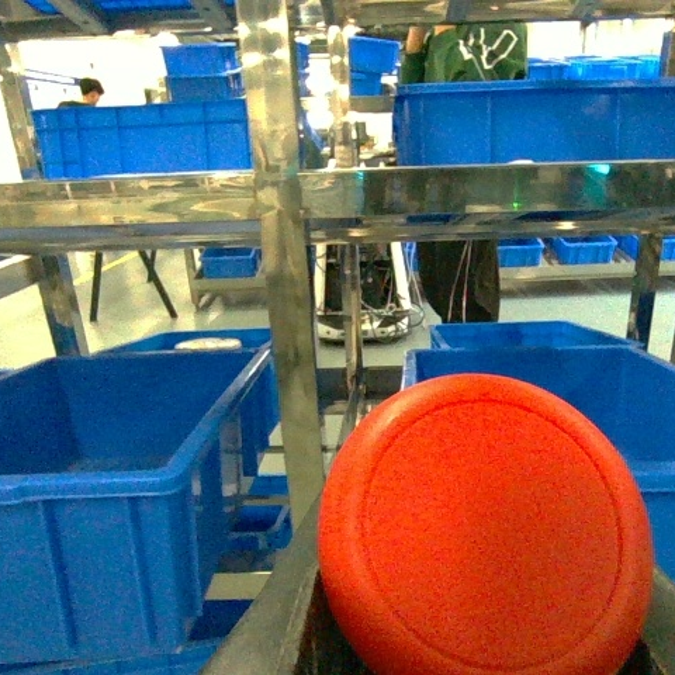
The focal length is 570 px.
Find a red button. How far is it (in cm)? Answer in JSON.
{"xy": [485, 547], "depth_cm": 6.3}
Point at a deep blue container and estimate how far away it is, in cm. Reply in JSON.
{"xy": [464, 123], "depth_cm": 86.7}
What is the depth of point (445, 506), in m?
0.064
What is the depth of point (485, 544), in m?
0.063
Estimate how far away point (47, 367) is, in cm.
86.4
